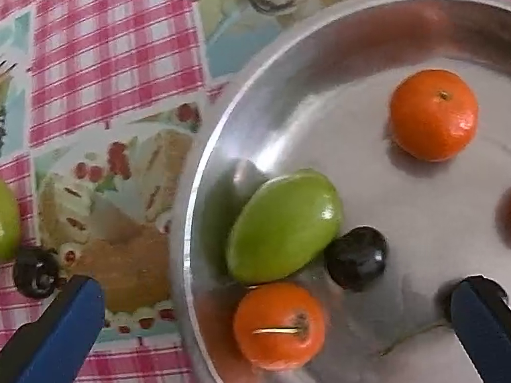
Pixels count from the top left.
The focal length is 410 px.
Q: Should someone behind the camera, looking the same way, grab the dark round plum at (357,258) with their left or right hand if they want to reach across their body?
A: left
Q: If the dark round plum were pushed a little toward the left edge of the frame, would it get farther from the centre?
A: no
